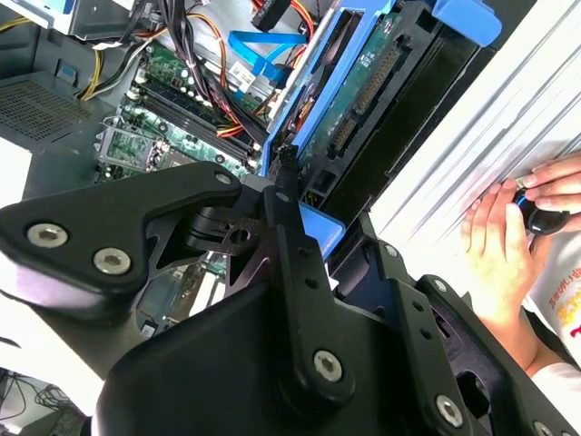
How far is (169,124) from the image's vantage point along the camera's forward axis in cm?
42.2

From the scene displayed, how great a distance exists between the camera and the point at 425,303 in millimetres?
96

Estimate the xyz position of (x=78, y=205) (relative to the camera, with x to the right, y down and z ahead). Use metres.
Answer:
(-0.043, -0.002, 0.073)

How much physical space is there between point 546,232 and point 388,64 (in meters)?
0.415

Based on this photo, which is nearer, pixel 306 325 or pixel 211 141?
pixel 306 325

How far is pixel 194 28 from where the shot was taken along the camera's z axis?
381 mm

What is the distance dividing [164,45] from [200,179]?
1.155ft

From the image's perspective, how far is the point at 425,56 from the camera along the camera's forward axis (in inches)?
4.45

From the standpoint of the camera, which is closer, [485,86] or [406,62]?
[406,62]

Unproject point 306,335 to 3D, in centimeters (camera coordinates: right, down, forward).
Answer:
(0.3, 2.2, 6.7)

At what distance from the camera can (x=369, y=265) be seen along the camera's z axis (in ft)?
0.405

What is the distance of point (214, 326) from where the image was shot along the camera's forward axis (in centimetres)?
6.8

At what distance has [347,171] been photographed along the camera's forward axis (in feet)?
0.444

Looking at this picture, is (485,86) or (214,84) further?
(485,86)

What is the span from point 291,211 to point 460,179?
0.409 metres

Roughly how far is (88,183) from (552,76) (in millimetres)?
562

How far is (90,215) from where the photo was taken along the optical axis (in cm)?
7.2

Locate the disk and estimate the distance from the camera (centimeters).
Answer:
(362, 89), 12.2 centimeters
